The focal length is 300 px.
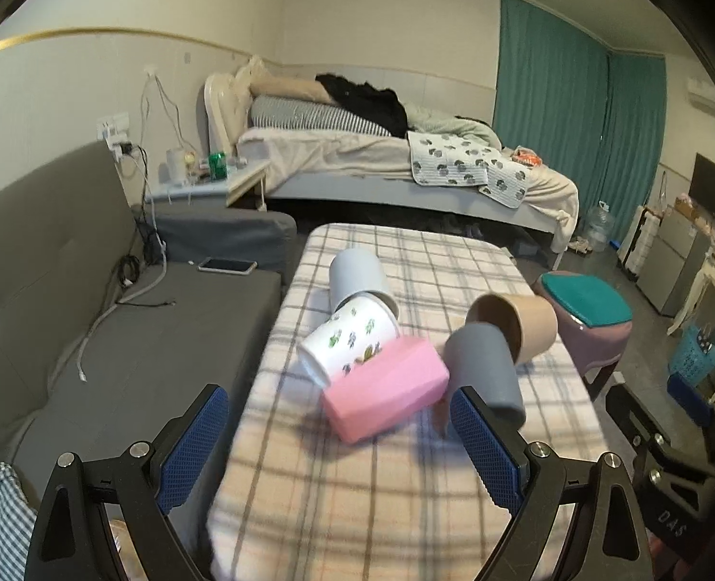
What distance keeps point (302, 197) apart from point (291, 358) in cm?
129.5

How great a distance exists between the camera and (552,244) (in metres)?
1.516

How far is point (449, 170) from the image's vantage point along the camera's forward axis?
1342 mm

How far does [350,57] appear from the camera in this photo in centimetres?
215.2

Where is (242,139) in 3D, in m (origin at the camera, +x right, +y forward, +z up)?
(-0.579, 1.307, 0.793)

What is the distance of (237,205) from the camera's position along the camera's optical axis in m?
1.289

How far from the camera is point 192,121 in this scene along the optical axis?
110.1cm

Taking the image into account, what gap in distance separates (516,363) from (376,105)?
1613 mm

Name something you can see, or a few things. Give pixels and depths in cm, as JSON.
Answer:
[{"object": "phone", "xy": [228, 265], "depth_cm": 77.8}, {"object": "pale grey-blue cup", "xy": [357, 276], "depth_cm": 31.2}, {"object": "plaid-covered table", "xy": [350, 482], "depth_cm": 19.4}, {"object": "dark grey cup", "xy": [486, 370], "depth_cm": 21.9}, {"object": "tan cup", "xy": [517, 327], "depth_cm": 25.6}, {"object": "white printed cup", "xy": [350, 339], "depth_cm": 25.2}]

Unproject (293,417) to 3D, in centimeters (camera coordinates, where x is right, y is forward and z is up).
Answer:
(-5.6, 23.9, -11.2)

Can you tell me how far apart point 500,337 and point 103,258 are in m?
0.879

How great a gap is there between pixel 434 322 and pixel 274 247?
1.806ft

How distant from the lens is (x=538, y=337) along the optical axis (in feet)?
0.861

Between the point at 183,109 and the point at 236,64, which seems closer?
the point at 183,109

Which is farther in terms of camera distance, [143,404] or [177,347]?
[177,347]

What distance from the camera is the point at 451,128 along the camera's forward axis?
1.575 metres

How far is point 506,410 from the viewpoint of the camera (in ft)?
0.634

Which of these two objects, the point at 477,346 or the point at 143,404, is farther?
the point at 143,404
